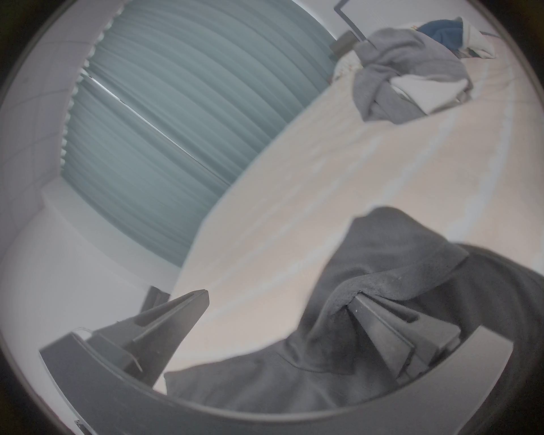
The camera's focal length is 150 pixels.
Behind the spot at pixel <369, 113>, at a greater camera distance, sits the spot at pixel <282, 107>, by 0.852 m.
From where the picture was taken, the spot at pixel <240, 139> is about 1.183 m away.
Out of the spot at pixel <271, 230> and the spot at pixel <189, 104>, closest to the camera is the spot at pixel <271, 230>.
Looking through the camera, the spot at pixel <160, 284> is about 1.678 m away.
